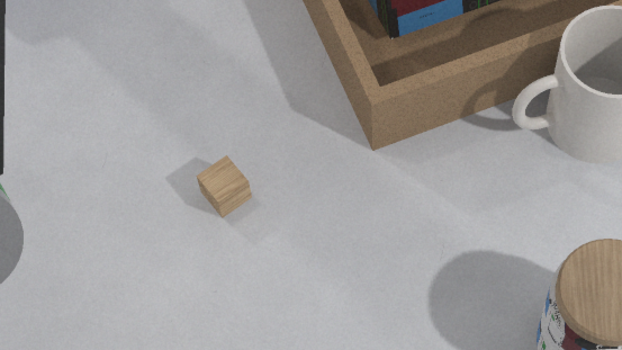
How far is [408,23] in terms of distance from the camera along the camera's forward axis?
42.97 inches

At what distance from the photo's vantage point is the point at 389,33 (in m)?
1.093

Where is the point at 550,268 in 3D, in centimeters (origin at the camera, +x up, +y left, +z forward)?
(-7.2, -18.6, 101.7)

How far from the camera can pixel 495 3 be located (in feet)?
3.697

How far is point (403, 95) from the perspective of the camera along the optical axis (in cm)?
101.1

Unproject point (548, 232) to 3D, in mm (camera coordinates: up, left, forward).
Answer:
(-45, -187, 1031)

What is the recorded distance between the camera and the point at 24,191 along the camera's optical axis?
1.073 meters

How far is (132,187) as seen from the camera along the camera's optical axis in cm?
106.9

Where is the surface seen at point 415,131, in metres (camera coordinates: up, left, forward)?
(0.036, -0.085, 1.070)

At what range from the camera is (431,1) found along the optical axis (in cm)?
108.2

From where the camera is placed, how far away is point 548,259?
1.021m

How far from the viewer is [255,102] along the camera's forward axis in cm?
109.9
